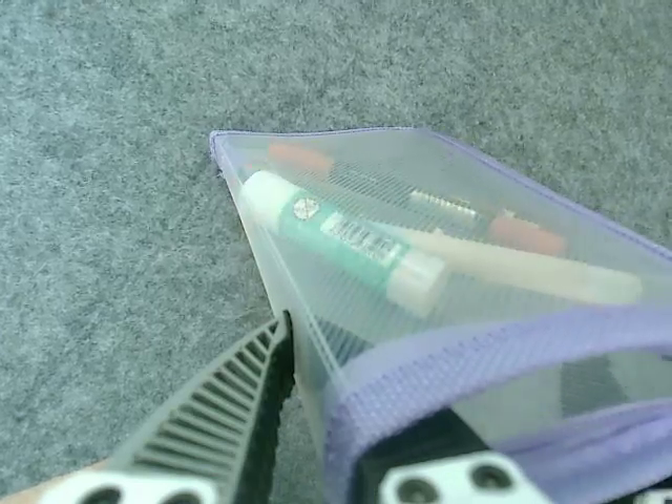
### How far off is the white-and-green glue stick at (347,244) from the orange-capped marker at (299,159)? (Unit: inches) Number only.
3.2

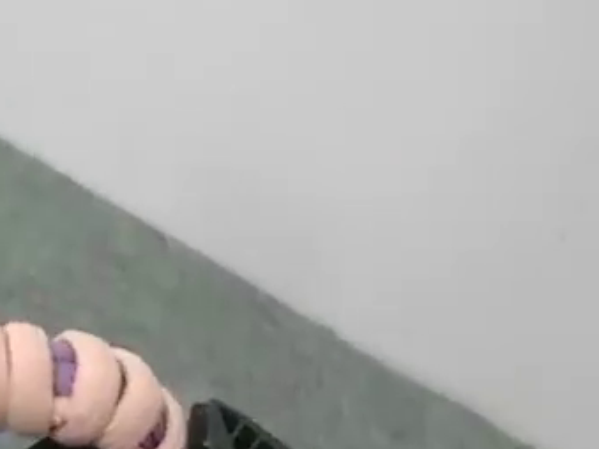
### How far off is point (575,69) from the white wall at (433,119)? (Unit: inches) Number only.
2.7

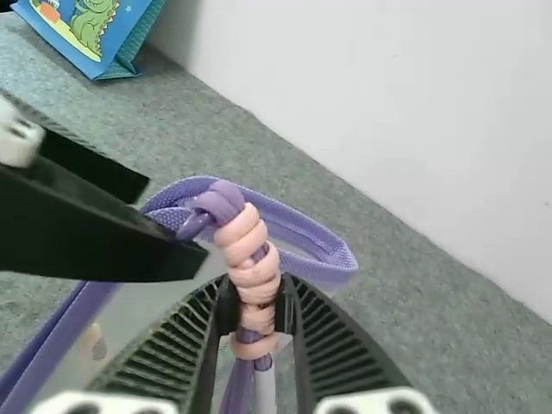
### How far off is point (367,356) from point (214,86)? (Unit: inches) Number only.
23.3

